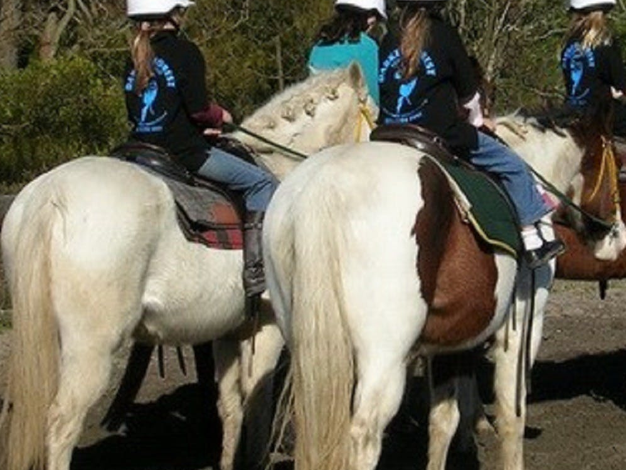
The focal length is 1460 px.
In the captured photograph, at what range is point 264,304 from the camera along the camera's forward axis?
7768 mm

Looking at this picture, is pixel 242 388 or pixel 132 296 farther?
pixel 242 388

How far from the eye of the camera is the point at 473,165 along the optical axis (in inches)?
265

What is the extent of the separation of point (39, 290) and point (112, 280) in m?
0.32

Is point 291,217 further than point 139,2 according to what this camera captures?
No

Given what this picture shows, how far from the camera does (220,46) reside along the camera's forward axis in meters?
23.4

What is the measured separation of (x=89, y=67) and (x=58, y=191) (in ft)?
34.6

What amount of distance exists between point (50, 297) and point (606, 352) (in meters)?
6.27

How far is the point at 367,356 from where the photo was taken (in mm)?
5867

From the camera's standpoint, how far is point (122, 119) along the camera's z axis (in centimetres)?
1694

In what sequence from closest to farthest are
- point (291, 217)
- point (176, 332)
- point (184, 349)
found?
1. point (291, 217)
2. point (176, 332)
3. point (184, 349)

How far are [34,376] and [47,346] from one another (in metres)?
0.15

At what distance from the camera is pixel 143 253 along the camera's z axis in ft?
22.4

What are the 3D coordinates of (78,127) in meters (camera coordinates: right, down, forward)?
(-2.64, -1.22, 16.74)

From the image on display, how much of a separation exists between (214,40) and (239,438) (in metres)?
16.0

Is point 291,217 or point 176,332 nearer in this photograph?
point 291,217

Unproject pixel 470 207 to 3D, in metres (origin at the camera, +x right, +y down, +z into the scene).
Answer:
(0.68, -0.12, 6.30)

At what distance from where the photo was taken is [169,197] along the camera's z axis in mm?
7053

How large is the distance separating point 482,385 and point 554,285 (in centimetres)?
528

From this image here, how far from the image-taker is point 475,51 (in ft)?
80.3

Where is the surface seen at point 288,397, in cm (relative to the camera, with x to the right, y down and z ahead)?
(-12, 84, 760)

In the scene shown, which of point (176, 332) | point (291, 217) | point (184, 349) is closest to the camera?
point (291, 217)

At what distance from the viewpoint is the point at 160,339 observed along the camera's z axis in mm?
7210
